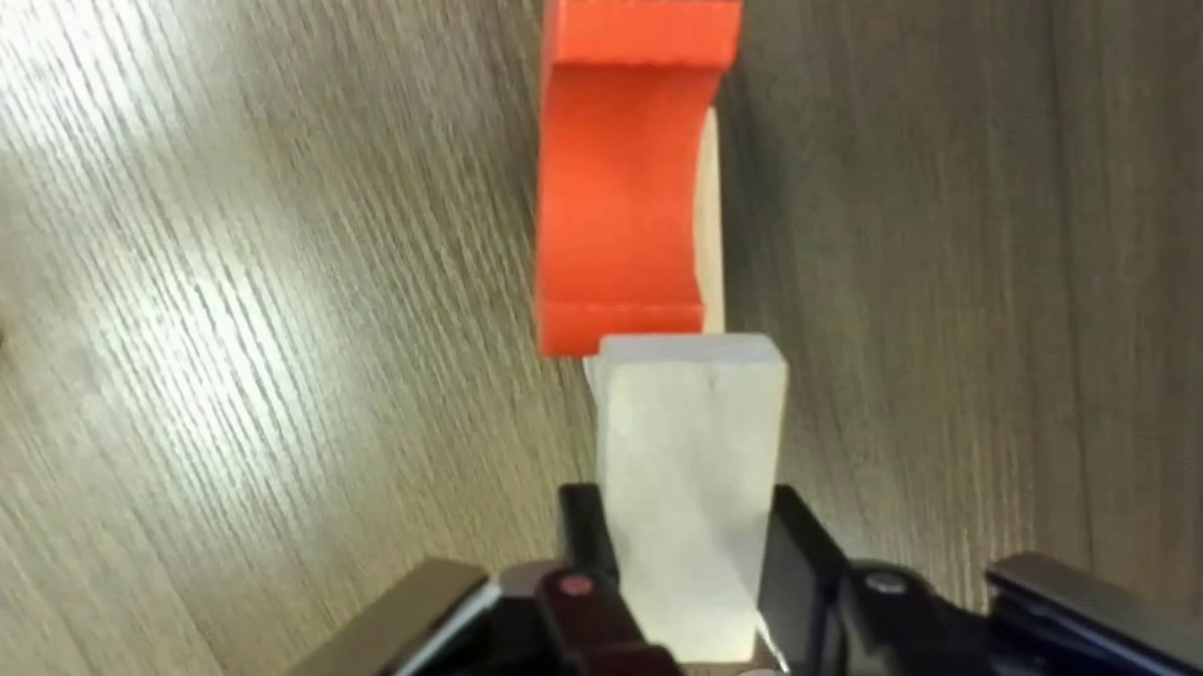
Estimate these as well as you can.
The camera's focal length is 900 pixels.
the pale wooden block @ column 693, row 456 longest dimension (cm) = 6.0
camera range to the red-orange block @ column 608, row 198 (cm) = 16.7
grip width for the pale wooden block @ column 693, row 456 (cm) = 2.9
